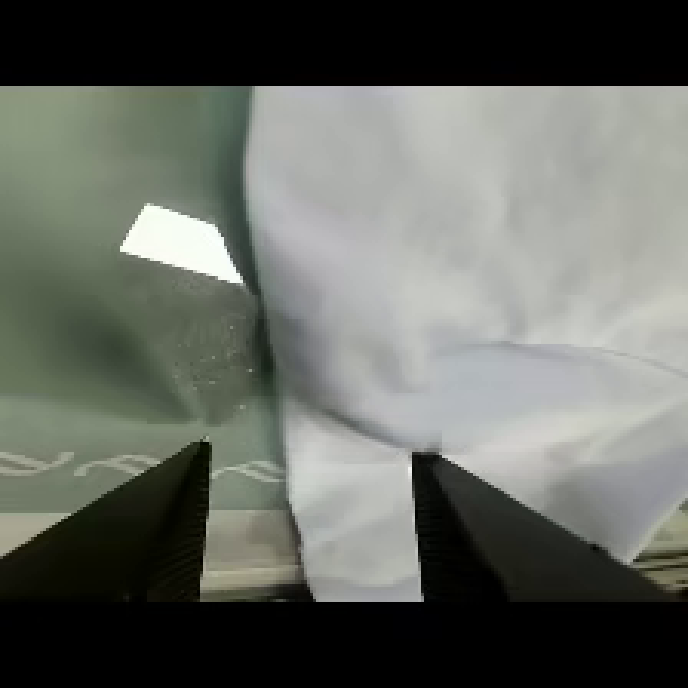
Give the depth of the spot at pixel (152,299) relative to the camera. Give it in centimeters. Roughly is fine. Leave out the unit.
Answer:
14
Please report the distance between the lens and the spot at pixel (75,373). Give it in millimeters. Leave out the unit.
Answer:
145
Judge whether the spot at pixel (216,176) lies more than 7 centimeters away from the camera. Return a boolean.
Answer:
True
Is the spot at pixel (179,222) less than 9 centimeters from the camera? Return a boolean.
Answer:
False
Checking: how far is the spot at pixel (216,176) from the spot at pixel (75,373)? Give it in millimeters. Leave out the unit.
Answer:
51
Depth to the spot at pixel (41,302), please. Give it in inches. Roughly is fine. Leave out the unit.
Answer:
5
